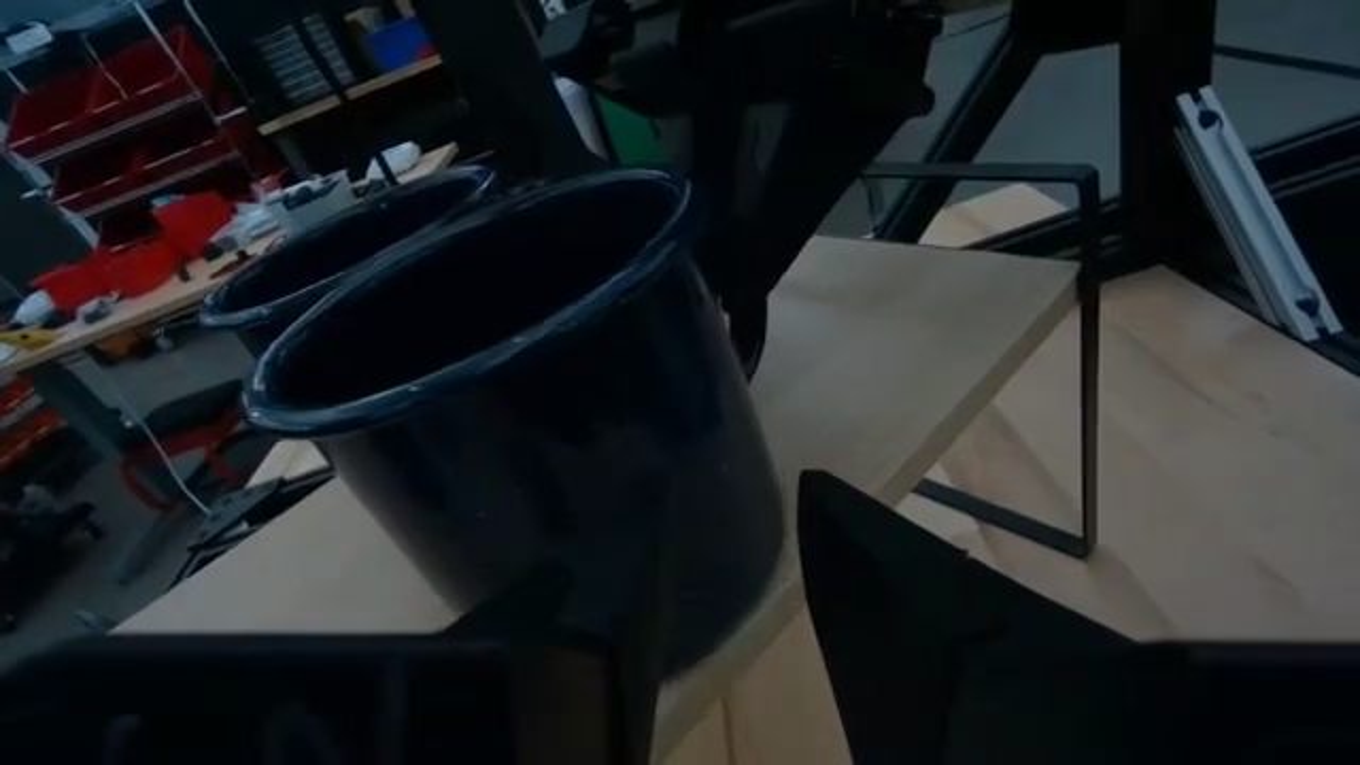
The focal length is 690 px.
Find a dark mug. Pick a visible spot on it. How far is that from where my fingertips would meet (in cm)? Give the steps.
Where the fingertips would meet: pixel (748, 509), depth ≈ 11.0 cm
Dark mug: pixel (506, 381), depth ≈ 10.8 cm
Forward = object depth - fingertip depth = 10.8 - 11.0 = -0.2 cm
Right of the fingertips ≈ -3.8 cm
Down from the fingertips ≈ -2.0 cm
Distance = sqrt(forward^2 + right^2 + down^2) = sqrt((-0.2)^2 + (-3.8)^2 + (-2.0)^2) = 4.3 cm
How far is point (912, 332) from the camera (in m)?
0.229
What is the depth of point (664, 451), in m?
0.128
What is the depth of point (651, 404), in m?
0.123
